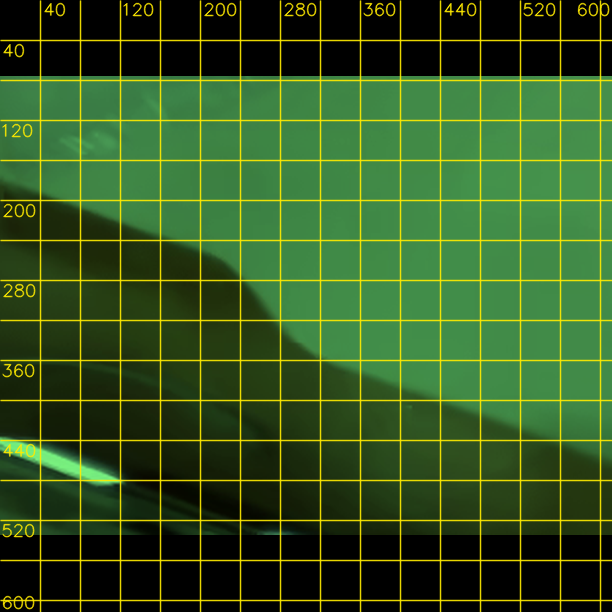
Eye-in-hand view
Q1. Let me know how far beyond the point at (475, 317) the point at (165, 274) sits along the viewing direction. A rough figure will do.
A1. approximately 94 centimetres

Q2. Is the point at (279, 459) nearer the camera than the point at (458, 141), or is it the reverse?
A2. the point at (458, 141)

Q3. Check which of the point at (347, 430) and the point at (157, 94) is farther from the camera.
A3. the point at (347, 430)

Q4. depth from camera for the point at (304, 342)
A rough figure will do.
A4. approximately 47 centimetres

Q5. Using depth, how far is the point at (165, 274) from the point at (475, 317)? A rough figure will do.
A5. approximately 96 centimetres

